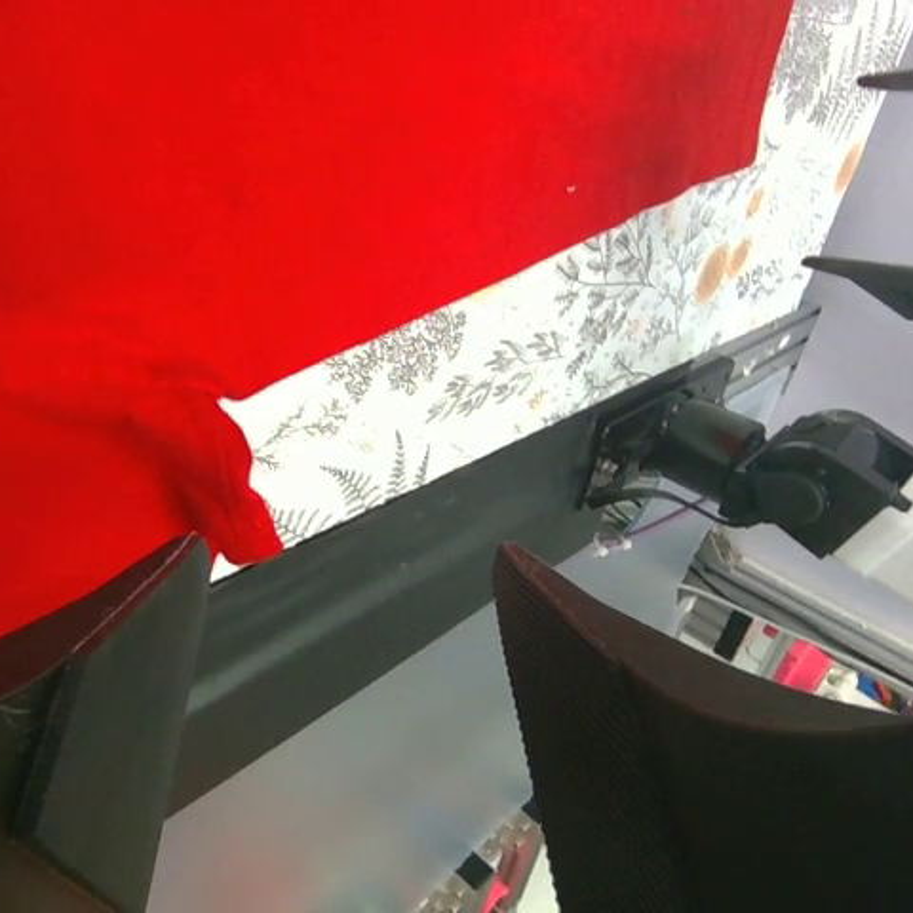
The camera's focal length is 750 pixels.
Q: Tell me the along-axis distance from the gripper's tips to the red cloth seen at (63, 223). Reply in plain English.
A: 7.9 cm ahead.
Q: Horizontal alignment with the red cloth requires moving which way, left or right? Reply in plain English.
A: It's left for the red cloth.
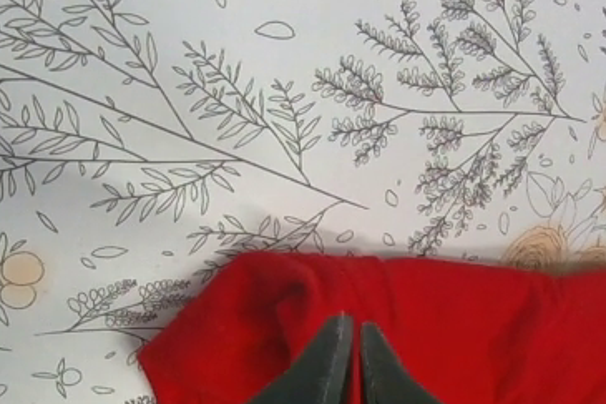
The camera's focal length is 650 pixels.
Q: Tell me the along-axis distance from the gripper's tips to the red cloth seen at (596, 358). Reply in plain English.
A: 7.9 cm ahead.
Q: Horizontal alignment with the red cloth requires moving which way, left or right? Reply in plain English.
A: It's right for the red cloth.
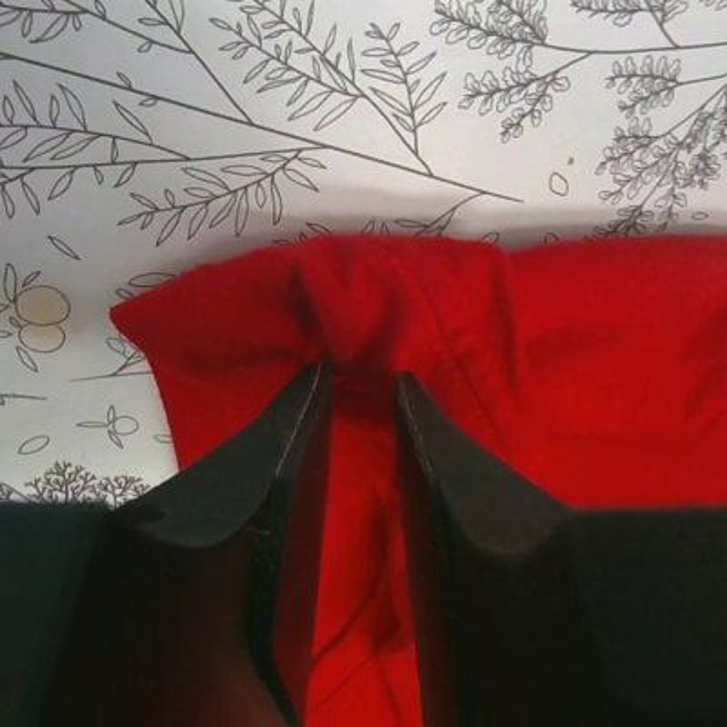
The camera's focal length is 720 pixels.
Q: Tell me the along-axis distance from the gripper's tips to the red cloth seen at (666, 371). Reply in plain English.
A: 2.9 cm ahead.
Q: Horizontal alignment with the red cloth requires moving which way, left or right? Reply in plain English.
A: It's right for the red cloth.
